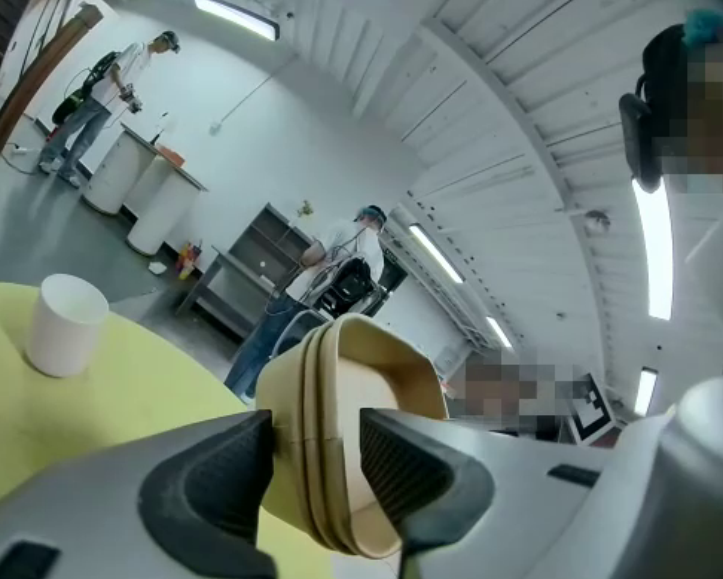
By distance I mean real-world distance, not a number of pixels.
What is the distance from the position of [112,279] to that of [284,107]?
6.927 feet

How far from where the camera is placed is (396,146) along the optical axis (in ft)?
7.41

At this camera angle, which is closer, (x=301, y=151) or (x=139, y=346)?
(x=139, y=346)

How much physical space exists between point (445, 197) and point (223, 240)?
2509mm

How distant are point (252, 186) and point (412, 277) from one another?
10.345 feet

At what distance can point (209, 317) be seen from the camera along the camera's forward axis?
1.79 meters

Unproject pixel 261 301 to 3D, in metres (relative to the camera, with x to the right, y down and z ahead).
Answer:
(-0.910, 0.103, 1.914)

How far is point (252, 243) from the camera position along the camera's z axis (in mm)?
1838

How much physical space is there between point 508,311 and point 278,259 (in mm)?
3856

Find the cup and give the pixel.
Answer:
(67, 326)

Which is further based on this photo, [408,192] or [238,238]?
[408,192]

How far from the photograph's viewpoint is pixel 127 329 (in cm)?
24.7

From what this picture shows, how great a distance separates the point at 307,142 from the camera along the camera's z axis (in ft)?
6.33

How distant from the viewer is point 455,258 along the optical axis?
3475mm

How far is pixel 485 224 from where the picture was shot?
256.1cm

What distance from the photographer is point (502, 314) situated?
396.7cm

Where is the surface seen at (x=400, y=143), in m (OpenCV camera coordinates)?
(0.469, -1.576, 2.275)
